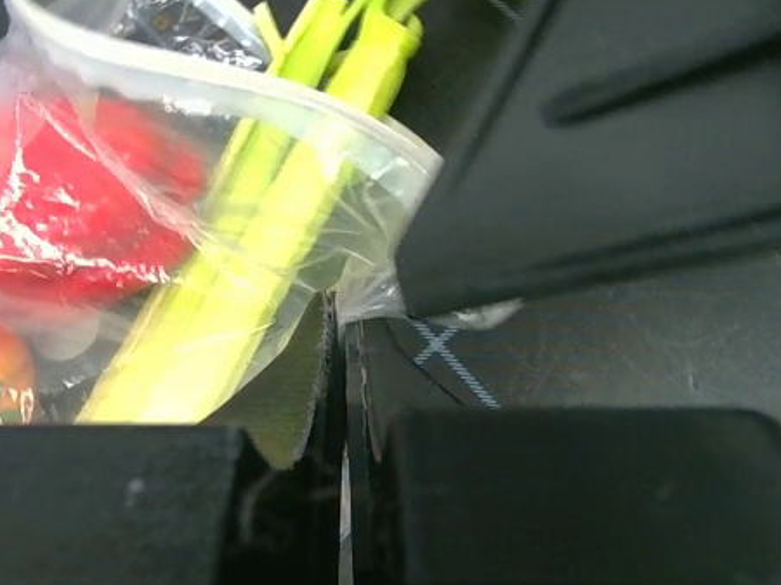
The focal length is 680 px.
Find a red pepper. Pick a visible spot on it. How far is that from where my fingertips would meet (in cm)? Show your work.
Where the fingertips would meet: pixel (345, 318), depth ~ 14.9 cm
Red pepper: pixel (40, 203), depth ~ 20.3 cm
Ahead = object depth - fingertip depth = 20.3 - 14.9 = 5.4 cm
Right of the fingertips ~ -9.2 cm
Down from the fingertips ~ -2.7 cm
Total distance = sqrt(ahead**2 + right**2 + down**2) = sqrt(5.4**2 + (-9.2)**2 + (-2.7)**2) = 11.0 cm
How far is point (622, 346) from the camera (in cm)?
22.2
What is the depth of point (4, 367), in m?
0.203
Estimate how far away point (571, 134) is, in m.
0.091
